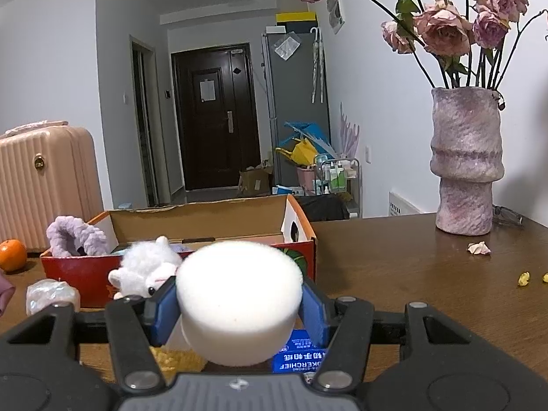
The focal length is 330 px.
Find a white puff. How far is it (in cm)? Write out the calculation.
Pixel: (240, 293)
Edge pixels: (179, 304), (299, 304)
Size in pixels = 299 - 179 = 120 px
Real size ≈ 4.5 cm
Depth = focal length · real size / size in pixels = 330 · 4.5 / 120 = 12.4 cm
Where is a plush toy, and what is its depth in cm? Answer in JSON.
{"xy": [150, 265], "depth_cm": 20.2}
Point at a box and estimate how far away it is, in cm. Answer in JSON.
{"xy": [274, 221], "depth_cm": 55.0}
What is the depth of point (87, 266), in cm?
33.8
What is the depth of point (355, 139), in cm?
199.9
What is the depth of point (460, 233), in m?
0.45
